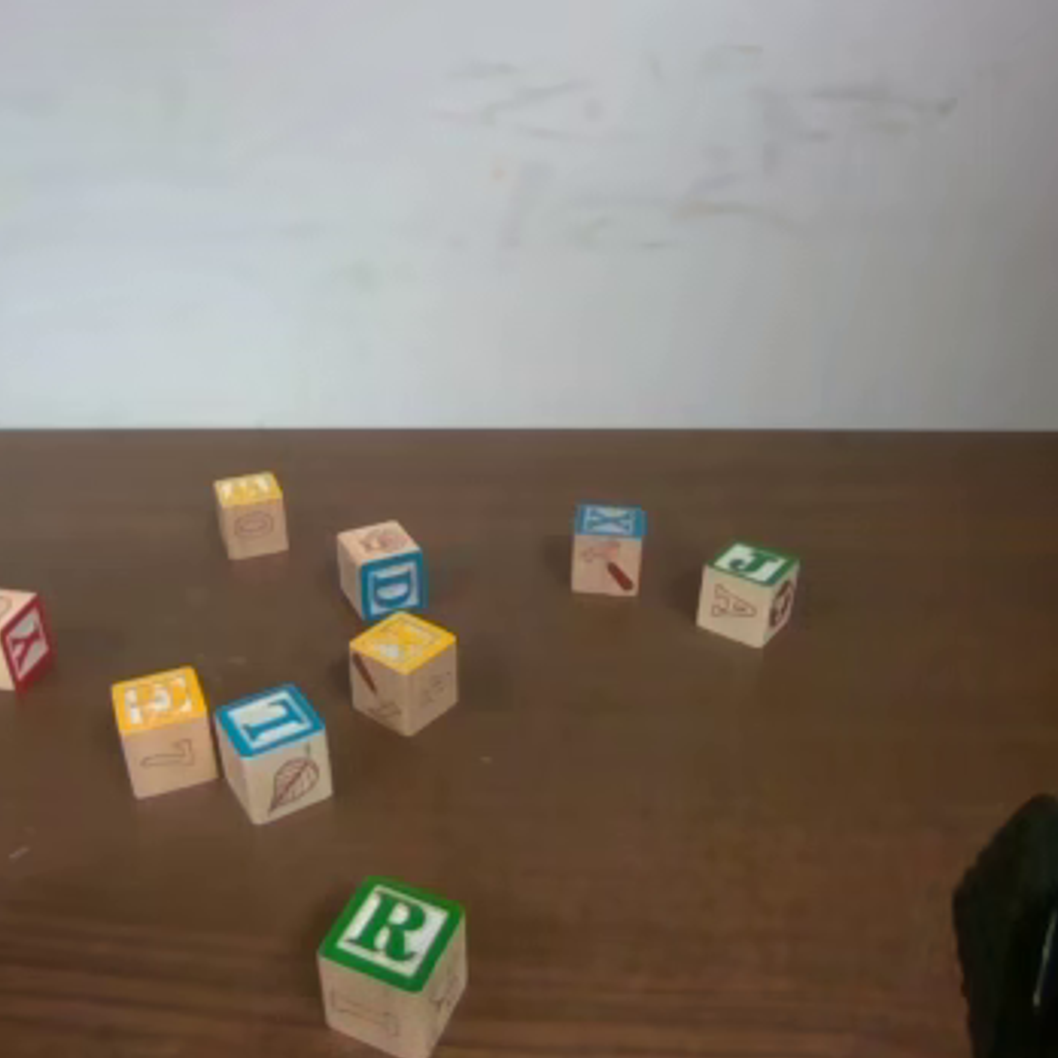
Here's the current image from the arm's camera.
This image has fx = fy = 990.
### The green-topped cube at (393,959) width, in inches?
1.5 inches

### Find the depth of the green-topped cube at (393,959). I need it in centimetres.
25.2 centimetres

